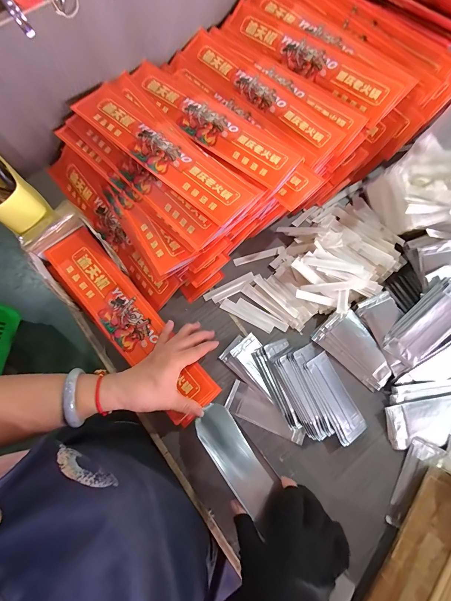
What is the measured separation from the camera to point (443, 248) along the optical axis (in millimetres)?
405

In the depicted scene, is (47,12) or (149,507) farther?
(47,12)

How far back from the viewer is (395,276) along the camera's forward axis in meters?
0.451

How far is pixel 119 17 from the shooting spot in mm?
433

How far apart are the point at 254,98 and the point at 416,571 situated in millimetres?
714

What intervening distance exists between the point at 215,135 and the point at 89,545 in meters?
0.498

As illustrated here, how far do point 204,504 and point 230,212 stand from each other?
0.405 m

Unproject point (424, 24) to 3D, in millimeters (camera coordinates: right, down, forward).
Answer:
(294, -407, 415)

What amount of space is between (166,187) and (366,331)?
1.214 ft

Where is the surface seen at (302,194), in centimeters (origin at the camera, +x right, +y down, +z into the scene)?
(11.4, -15.7, 41.7)

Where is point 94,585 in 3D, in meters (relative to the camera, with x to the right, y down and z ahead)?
(-0.088, 0.192, 0.189)

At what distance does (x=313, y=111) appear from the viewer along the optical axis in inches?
17.44

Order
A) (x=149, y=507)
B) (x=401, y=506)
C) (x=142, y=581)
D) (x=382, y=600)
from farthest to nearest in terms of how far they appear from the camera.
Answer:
(x=401, y=506)
(x=382, y=600)
(x=149, y=507)
(x=142, y=581)

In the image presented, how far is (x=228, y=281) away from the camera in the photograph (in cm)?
47.9

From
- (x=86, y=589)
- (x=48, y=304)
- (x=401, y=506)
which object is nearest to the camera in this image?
(x=86, y=589)

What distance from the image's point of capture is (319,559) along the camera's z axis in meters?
0.285

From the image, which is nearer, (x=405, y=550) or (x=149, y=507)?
(x=149, y=507)

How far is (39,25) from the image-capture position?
1.232 ft

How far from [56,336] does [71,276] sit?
2.812ft

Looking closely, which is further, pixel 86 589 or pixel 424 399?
pixel 424 399

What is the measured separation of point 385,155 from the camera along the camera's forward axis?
0.459 m

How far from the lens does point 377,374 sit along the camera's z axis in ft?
1.392

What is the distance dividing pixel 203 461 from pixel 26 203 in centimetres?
45.0
